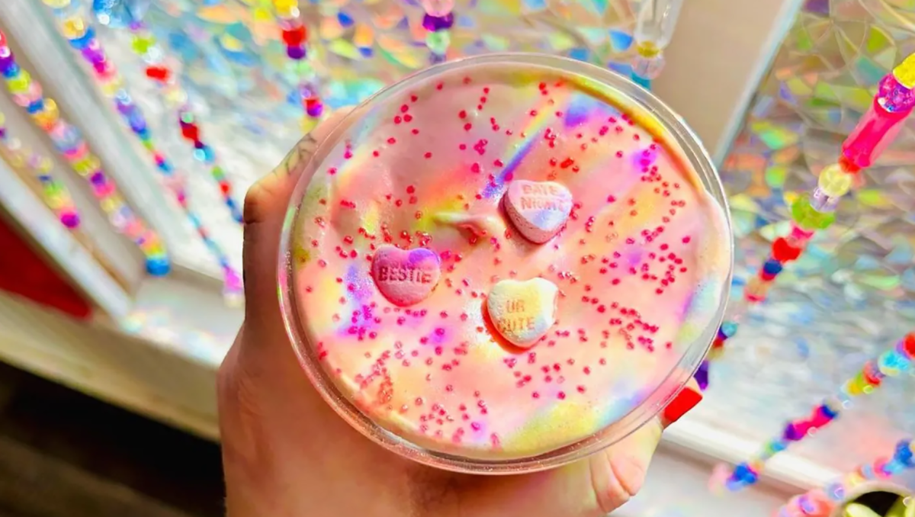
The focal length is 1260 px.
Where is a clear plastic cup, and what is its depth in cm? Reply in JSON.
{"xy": [506, 262], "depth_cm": 28.9}
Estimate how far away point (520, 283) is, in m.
0.285
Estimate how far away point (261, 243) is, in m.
0.328
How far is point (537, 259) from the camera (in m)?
0.290
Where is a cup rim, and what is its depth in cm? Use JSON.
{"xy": [610, 429], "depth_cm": 28.4}
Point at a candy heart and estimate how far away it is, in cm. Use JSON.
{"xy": [522, 309], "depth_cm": 28.0}
